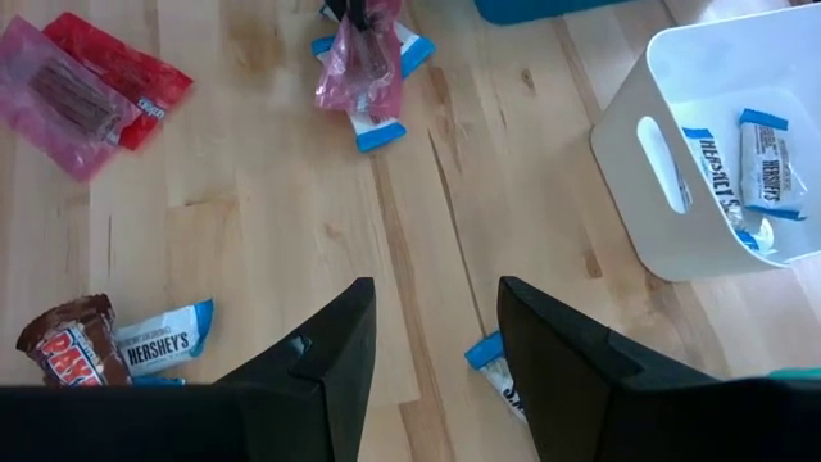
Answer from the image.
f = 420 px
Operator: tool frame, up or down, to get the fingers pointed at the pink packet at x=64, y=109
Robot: up
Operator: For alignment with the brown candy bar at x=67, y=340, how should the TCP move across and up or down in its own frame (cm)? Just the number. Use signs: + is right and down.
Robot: [-17.7, 6.6]
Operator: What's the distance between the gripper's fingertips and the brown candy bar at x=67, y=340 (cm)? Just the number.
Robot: 20.3
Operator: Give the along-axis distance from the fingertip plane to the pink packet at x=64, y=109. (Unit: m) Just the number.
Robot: 0.182
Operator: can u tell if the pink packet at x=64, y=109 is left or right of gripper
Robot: left
